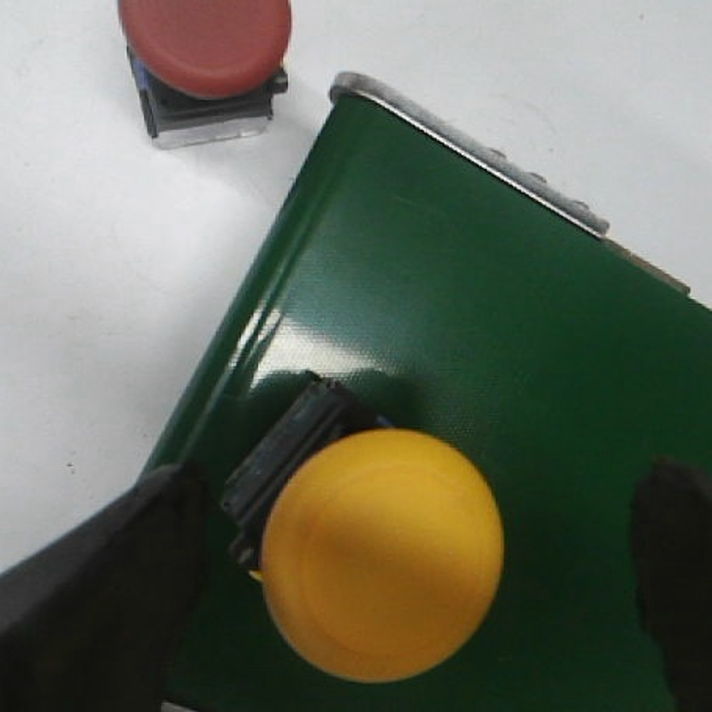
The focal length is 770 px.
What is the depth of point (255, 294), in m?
0.188
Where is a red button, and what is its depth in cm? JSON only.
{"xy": [210, 46], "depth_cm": 17.8}
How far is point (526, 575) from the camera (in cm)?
20.7
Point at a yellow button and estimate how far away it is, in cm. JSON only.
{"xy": [384, 542], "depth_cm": 13.0}
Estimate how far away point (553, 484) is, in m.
0.209
